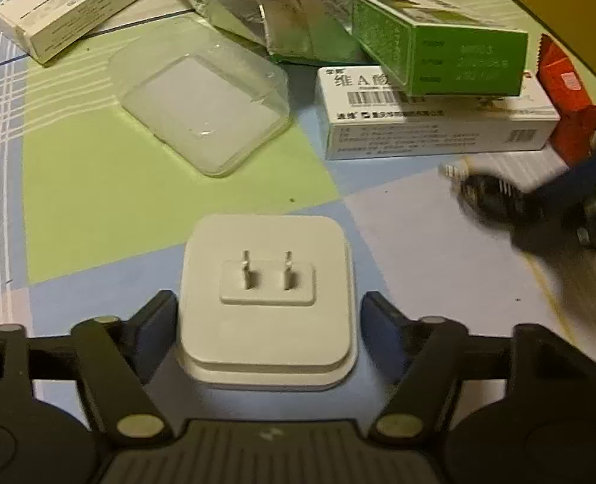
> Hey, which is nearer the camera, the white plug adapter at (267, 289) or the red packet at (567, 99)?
white plug adapter
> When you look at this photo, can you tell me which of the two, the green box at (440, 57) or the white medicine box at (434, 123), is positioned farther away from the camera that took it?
white medicine box
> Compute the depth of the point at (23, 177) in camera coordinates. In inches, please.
8
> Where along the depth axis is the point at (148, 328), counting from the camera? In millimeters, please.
114
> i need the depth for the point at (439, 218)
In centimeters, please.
20
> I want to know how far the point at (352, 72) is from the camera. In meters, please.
0.20
